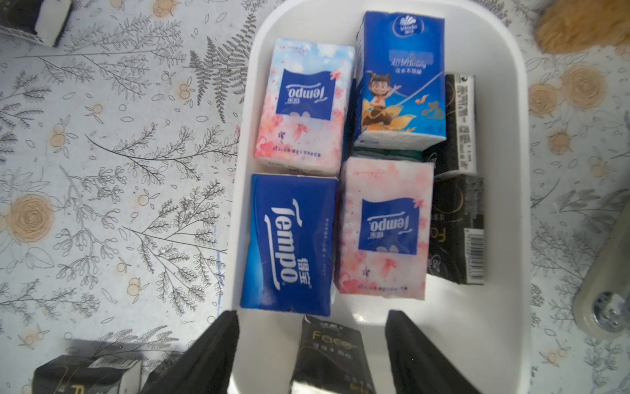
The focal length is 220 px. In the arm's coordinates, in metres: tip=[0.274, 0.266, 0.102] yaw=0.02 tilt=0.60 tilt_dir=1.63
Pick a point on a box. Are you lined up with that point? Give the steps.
Box: at (501, 307)
Going straight down, the gripper lands at: (314, 304)
Offset right in the picture ~ 0.109 m
Offset up in the picture ~ -0.004 m
Picture right, in the arm's axes = (cos(yaw), sin(yaw)) = (cos(0.02), sin(0.02)) = (1.000, 0.020)
Picture up, in the arm's axes = (-sin(yaw), cos(yaw)) = (-0.020, 1.000)
Move = offset right * picture right + offset up * picture up = 0.109 * (1.000, 0.020) + (-0.004) * (-0.020, 1.000) = (0.109, -0.002) m
Goal = tip + move = (0.274, 0.266) + (0.109, -0.002) = (0.383, 0.264) m
Distance to move = sqrt(0.109**2 + (-0.002)**2) = 0.109 m
Lined up (within 0.02 m)? 0.109 >= 0.02, so no
